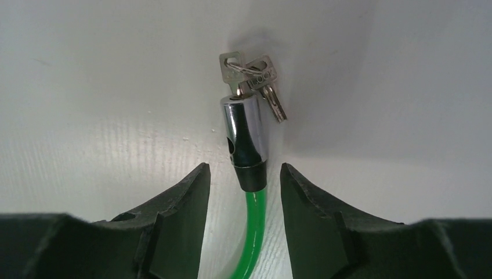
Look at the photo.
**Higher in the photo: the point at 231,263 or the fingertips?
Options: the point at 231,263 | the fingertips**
the fingertips

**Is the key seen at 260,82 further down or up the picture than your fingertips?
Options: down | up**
up

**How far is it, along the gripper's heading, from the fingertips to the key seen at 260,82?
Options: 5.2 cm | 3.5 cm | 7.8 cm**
3.5 cm

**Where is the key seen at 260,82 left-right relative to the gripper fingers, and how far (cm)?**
0.9 cm right.

